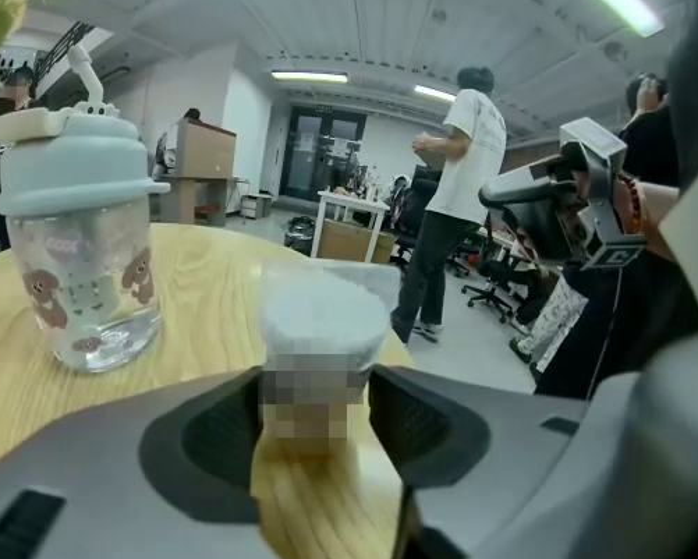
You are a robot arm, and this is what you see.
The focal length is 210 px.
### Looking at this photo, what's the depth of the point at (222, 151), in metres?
1.923

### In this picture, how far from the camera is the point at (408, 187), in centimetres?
258.6

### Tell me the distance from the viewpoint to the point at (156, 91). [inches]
68.7

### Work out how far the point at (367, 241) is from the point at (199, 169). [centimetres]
191.2

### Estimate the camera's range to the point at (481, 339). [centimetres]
169.6

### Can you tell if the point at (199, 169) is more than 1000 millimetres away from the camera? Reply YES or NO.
YES.

